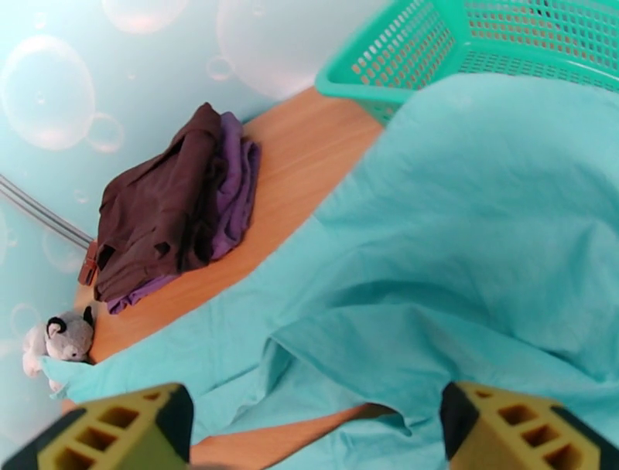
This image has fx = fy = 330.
[request] Pulling the brown garment at [159, 217] to centre it in the picture: is the leading edge its left or right side?
Options: right | left
[reply] right
[request] Where would you grab the basket at [422, 41], its right or left side, to pull it out toward the nearest side edge of the image?
Options: left | right
[reply] right
